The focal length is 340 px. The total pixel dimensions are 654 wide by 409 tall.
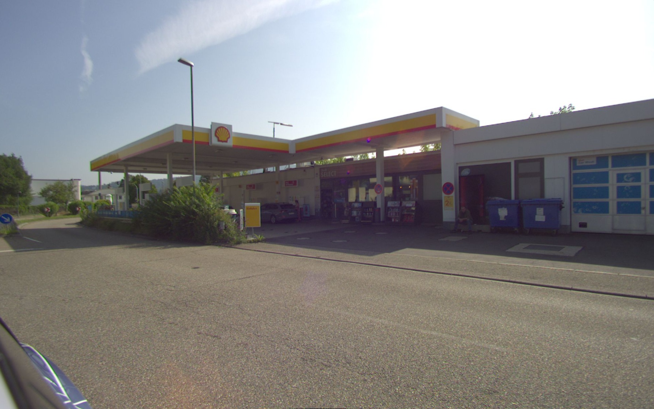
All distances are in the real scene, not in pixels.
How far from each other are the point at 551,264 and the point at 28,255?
53.3 feet

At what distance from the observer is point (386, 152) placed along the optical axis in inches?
854

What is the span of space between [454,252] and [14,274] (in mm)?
11788

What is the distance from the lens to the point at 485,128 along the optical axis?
14300 millimetres

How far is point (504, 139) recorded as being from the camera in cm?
1396

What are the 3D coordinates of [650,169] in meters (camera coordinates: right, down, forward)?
(10.94, -1.10, 11.33)

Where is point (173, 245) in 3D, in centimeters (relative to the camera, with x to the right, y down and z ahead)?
(-652, 180, 1489)

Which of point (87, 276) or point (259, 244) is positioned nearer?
point (87, 276)

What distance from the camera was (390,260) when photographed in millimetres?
9505

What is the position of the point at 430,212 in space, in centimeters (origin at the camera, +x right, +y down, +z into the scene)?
(599, 50, 1880)

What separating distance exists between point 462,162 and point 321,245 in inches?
293

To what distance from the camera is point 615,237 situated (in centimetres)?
1177

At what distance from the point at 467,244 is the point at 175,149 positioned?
15998mm

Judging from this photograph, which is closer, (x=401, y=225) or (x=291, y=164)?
(x=401, y=225)

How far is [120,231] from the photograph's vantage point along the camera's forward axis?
835 inches

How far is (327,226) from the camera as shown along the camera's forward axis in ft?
74.1

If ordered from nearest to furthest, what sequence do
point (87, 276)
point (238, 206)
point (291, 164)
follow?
point (87, 276) < point (291, 164) < point (238, 206)

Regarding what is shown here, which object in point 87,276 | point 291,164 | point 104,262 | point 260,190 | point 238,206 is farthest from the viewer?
point 238,206

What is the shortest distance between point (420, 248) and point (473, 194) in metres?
4.78

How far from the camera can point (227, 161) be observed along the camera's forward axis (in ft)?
79.2

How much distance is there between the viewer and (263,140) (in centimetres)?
2035

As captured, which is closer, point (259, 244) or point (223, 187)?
point (259, 244)

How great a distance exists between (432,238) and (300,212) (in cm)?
1312
